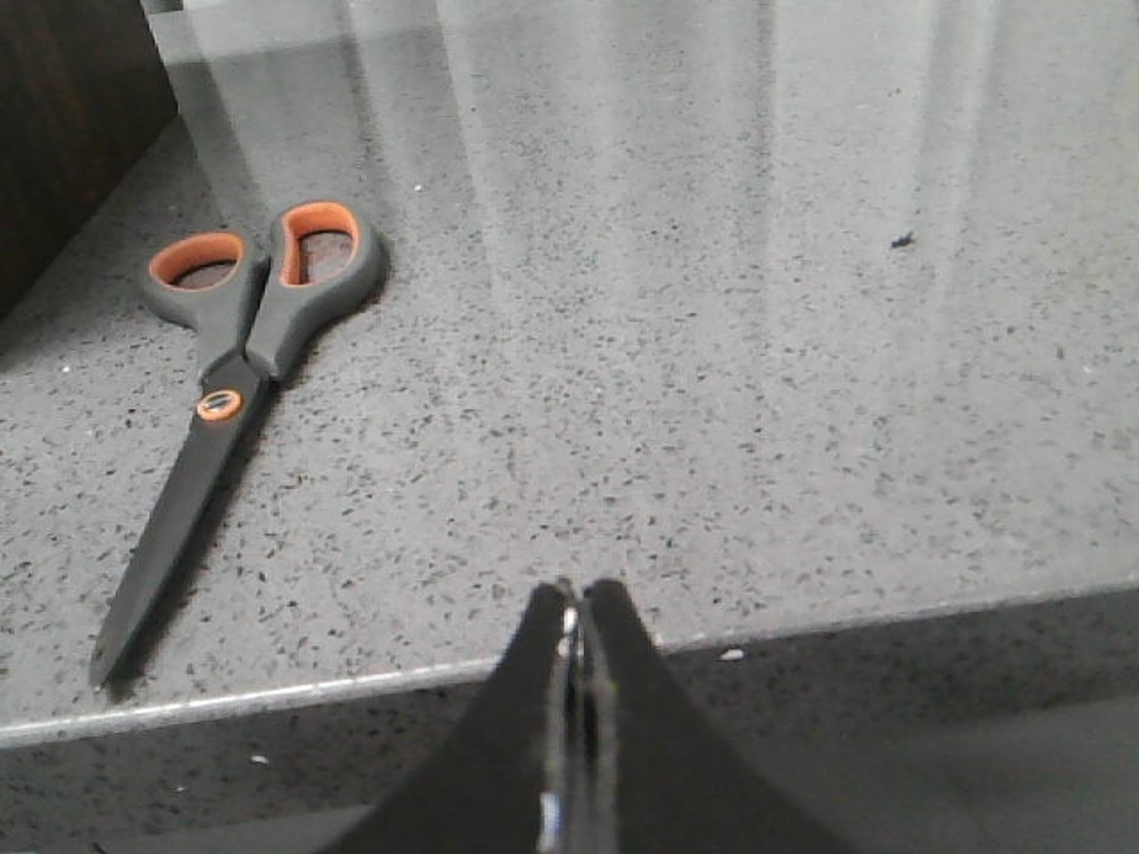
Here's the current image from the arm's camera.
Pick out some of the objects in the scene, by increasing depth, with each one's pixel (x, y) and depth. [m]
1. gray and orange scissors: [253, 319], 0.261 m
2. dark brown box: [84, 84], 0.361 m

